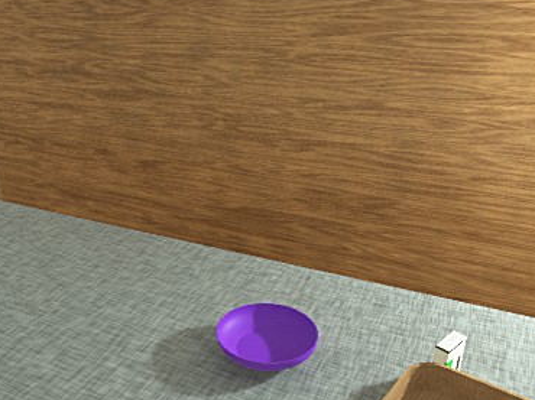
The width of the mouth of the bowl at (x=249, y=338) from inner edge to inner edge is 11.7 cm.
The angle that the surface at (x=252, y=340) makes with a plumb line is 89°.
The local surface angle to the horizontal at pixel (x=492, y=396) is 89°.
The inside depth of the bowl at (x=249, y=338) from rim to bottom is 2.5 cm.
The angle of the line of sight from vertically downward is 68°.
